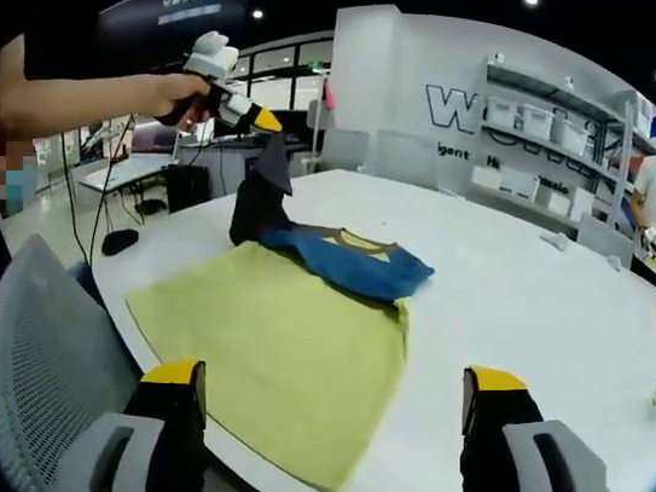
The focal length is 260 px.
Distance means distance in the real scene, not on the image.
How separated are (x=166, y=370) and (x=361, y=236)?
0.501 meters

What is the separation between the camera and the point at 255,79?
3784 millimetres

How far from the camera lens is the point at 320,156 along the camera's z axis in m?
2.691

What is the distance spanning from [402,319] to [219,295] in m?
0.251

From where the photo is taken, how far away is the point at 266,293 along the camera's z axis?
353 mm

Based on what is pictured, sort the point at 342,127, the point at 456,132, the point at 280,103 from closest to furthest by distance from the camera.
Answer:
the point at 456,132
the point at 342,127
the point at 280,103

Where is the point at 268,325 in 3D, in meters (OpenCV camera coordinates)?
(-0.072, 0.097, 0.296)

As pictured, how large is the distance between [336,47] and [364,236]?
284.1 centimetres

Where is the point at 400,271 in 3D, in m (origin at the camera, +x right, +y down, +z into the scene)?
(0.123, 0.043, 0.420)

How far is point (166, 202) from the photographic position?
9.416ft

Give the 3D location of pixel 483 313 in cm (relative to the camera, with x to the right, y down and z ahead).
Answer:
(24.6, 10.6, 33.9)

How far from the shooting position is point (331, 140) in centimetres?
260.2

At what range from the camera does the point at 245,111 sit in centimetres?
30.5

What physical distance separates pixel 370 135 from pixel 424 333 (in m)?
2.428

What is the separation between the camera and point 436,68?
81.62 inches

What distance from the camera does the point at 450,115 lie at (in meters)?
2.222

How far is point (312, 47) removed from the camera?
3.085m

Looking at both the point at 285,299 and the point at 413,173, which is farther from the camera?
the point at 413,173

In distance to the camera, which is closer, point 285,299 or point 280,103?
point 285,299

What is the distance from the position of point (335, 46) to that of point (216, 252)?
116.88 inches

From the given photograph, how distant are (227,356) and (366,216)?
0.515 meters

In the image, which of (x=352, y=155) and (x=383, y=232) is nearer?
(x=383, y=232)

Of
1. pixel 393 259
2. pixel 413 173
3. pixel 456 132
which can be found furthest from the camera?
pixel 456 132
